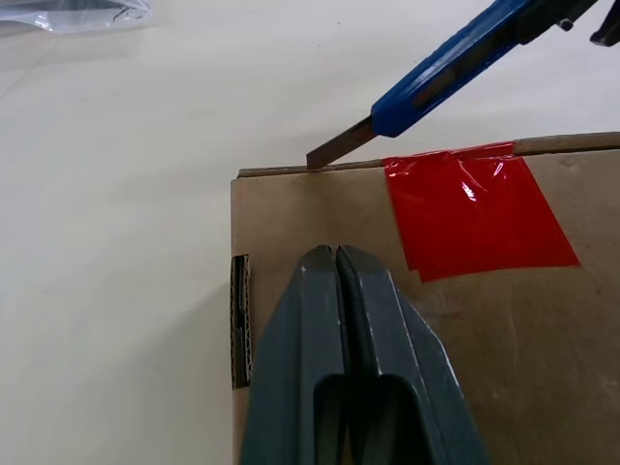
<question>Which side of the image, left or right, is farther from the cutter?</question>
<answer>left</answer>
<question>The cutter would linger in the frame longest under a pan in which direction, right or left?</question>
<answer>right</answer>
